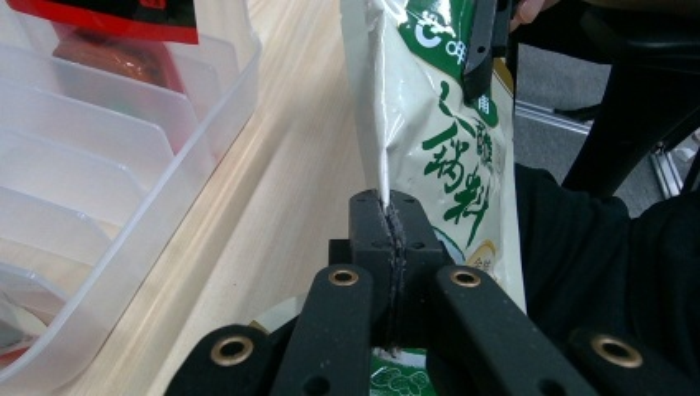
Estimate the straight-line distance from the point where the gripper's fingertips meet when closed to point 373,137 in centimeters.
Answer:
3.0

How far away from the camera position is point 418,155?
0.14 metres

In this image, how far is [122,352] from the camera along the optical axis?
16.7 cm

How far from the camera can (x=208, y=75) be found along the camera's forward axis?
0.20 metres

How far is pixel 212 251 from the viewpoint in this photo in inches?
7.91

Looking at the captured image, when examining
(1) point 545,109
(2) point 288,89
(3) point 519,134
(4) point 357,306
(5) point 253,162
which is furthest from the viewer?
(1) point 545,109

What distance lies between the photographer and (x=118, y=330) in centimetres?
17.2

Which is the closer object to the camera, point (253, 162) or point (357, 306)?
point (357, 306)

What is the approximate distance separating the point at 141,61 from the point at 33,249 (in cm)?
11.2

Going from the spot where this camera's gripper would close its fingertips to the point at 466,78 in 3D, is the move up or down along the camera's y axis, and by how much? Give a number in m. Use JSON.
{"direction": "up", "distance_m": 0.066}

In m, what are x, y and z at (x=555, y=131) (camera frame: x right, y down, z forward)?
(0.744, -0.244, 1.291)

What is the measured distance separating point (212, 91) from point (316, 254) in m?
0.11

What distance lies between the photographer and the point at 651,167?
1268 millimetres

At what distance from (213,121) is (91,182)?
6.5 centimetres

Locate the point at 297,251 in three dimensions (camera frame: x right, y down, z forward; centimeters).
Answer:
(-3.0, 3.1, 20.7)

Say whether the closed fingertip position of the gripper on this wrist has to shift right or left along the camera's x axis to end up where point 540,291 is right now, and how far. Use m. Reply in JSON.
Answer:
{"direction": "right", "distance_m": 0.148}

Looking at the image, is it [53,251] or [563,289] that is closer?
[53,251]

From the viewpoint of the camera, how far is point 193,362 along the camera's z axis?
5.4 cm

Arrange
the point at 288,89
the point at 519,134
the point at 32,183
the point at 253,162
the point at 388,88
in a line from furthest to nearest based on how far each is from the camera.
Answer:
the point at 519,134
the point at 288,89
the point at 253,162
the point at 32,183
the point at 388,88

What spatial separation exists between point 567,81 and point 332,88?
1.56 metres

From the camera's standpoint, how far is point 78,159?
156 mm

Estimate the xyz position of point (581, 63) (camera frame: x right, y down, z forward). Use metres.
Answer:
(1.036, -0.604, 1.590)

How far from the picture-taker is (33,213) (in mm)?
145

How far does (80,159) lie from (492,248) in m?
0.19

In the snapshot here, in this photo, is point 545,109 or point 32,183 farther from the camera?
point 545,109

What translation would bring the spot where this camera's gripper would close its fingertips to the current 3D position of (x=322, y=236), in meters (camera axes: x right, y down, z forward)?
(-0.026, 0.015, 0.101)
